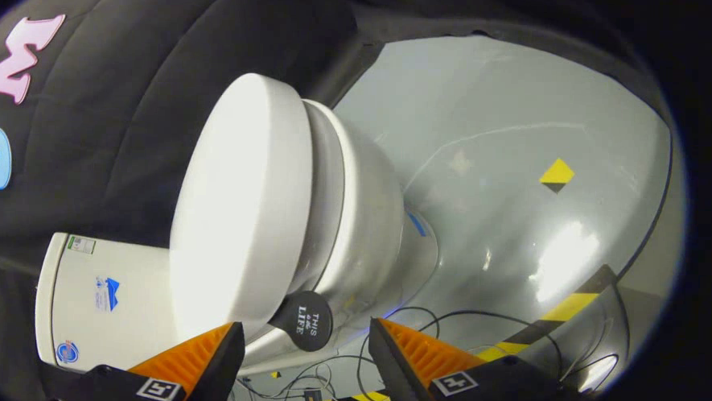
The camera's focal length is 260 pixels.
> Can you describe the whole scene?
A white toilet with its lid closed stands on a shiny grey floor, seen at a tilted angle, with black material behind it. Cables and black-and-yellow striped tape lie on the floor nearby. Two gripper fingers reach in from the bottom edge of the view.
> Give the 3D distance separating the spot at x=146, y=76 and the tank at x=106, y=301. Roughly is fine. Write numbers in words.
sixty-seven centimetres
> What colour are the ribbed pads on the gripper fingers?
Orange
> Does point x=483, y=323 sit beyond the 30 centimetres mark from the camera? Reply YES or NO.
YES
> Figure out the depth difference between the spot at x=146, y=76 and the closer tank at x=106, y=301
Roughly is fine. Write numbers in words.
twenty-one centimetres
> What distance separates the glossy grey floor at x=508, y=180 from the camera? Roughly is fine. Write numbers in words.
forty-seven centimetres
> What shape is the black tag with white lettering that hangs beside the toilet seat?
Teardrop-like, with a rounded end
